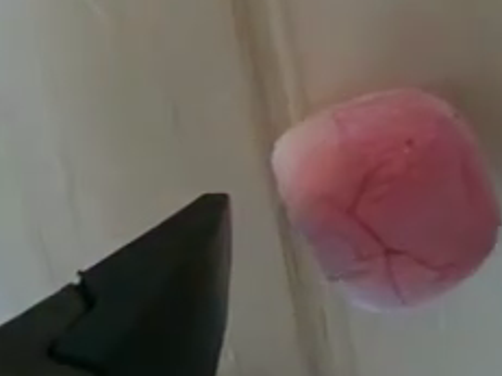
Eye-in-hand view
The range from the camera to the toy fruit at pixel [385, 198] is 9.2 cm.
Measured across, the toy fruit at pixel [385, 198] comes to 2.7 cm.
